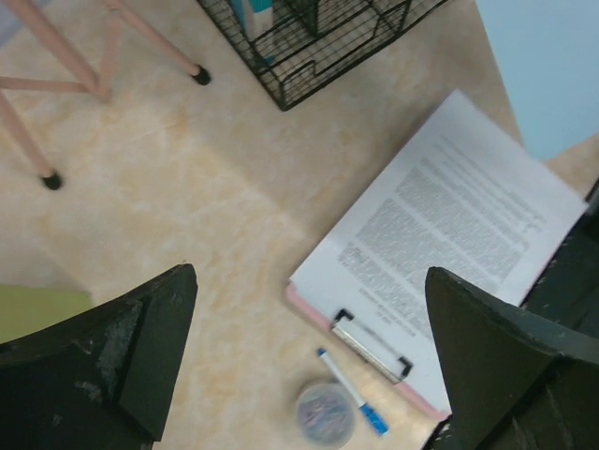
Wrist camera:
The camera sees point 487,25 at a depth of 22 centimeters.
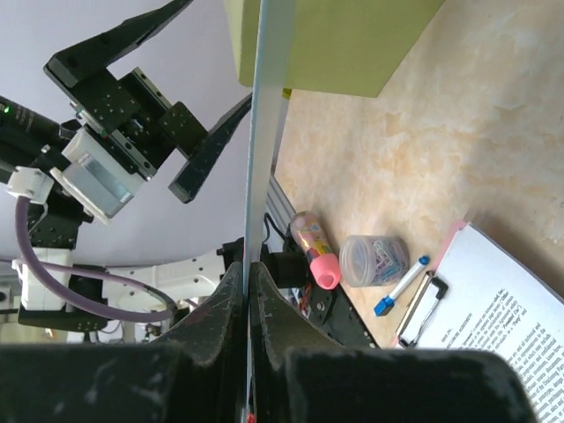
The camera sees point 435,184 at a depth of 39 centimeters.
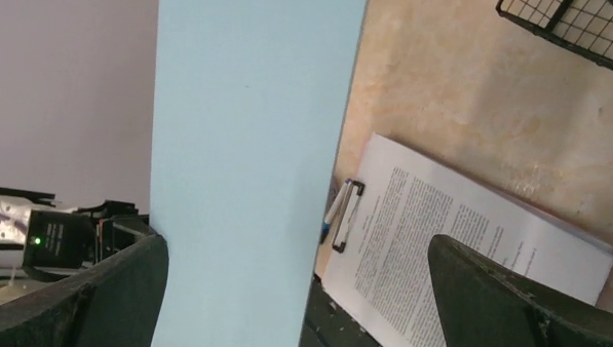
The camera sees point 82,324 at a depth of 9 centimeters.
